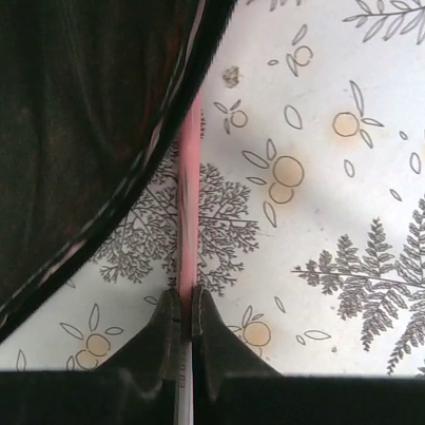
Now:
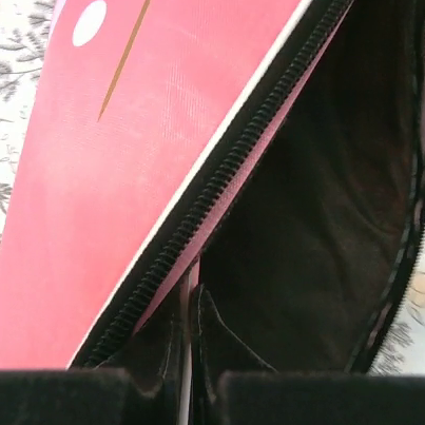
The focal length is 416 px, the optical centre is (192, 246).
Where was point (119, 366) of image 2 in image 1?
on the gripper
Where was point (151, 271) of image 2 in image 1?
moved
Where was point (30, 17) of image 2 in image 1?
out of view
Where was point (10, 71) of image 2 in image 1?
out of view
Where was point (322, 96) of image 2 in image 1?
out of view
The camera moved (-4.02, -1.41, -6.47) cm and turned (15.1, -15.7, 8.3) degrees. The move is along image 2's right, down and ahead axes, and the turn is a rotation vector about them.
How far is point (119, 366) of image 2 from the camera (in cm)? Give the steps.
In image 1: it moves with the camera, so can't triangulate
Estimated depth ≈ 8.1 cm
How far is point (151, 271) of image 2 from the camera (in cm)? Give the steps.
In image 1: it moved, so can't triangulate
Estimated depth ≈ 10.1 cm
